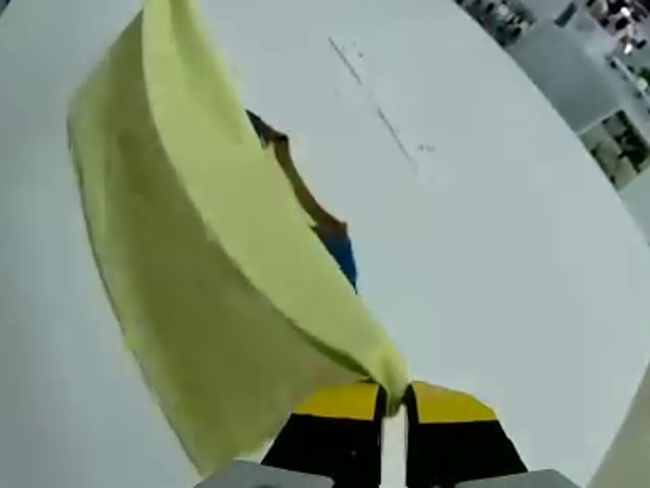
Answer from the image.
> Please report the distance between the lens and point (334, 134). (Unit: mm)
404 mm
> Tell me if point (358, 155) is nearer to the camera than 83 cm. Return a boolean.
True
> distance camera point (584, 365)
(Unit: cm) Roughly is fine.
36 cm
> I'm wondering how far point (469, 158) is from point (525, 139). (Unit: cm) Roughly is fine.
21 cm
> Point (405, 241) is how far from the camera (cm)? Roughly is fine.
36 cm
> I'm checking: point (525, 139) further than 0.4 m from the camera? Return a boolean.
True
